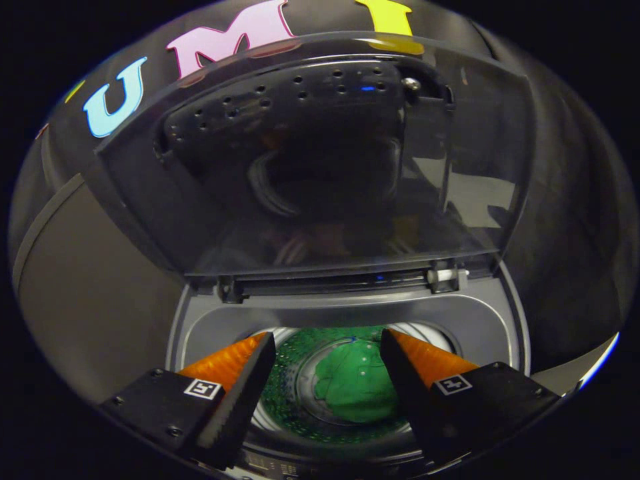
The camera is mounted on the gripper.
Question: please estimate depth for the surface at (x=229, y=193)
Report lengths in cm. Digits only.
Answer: 14.7

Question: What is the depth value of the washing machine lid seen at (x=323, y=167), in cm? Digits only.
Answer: 12.9

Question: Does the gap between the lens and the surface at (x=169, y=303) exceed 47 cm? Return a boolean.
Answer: false

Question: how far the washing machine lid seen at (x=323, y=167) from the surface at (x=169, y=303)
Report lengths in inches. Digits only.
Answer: 11.1

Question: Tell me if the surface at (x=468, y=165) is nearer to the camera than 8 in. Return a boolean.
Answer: true

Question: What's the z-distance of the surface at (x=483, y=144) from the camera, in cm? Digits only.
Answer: 10.2

